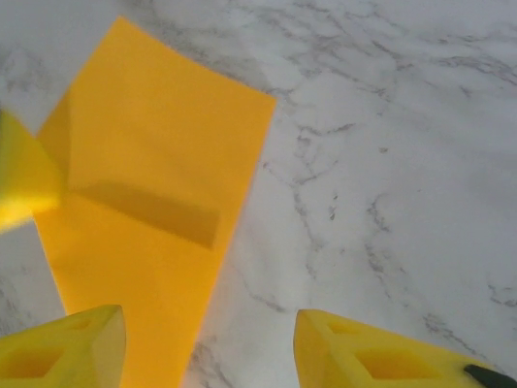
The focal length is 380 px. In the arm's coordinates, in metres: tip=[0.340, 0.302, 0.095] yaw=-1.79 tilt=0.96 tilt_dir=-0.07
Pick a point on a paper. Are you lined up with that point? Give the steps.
Paper: at (150, 225)
Spot straight below the gripper: (250, 355)
Offset right in the picture ≈ -0.042 m
Offset up in the picture ≈ 0.054 m
Picture right, in the arm's axes = (cos(yaw), sin(yaw)) = (cos(-1.79), sin(-1.79)) = (-0.217, -0.976)
Picture up, in the arm's axes = (-sin(yaw), cos(yaw)) = (0.976, -0.217)
Move = offset right × picture right + offset up × picture up = -0.042 × (-0.217, -0.976) + 0.054 × (0.976, -0.217) = (0.062, 0.029) m
New position = tip + move = (0.340, 0.302) + (0.062, 0.029) = (0.402, 0.331) m
Length of the move = √(0.062² + 0.029²) = 0.068 m
Lined up (within 0.02 m)? 0.068 ≥ 0.02, so no
